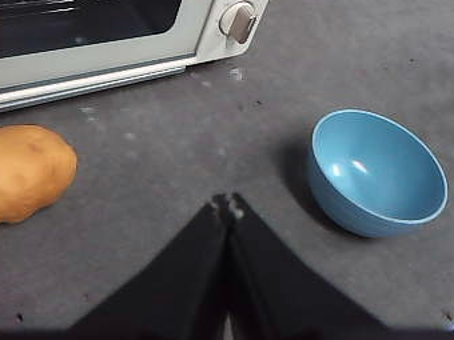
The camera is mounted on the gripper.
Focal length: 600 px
**Question:** If only the gripper can move, must it move right to line up with the empty blue bowl near (377, 172)?
A. Yes
B. No
**Answer:** A

**Question:** Looking at this shot, is the orange-brown potato near (4, 175) on the right side of the fingertips?
A. No
B. Yes
**Answer:** A

